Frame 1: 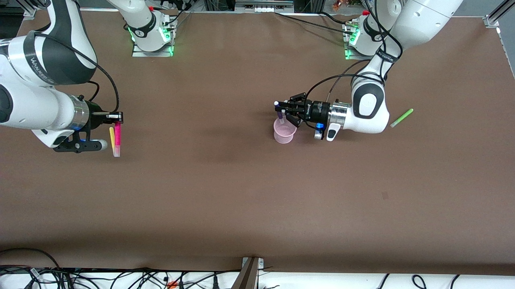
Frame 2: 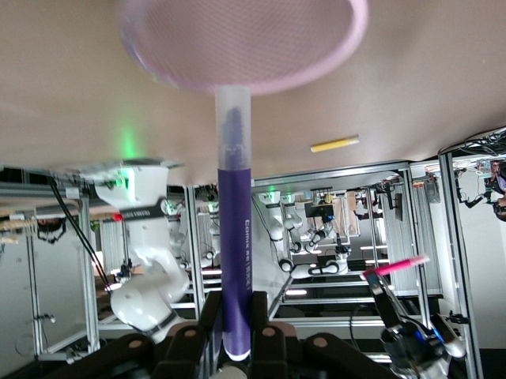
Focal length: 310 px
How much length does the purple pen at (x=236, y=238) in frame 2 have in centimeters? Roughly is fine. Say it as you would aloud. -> thirteen centimetres
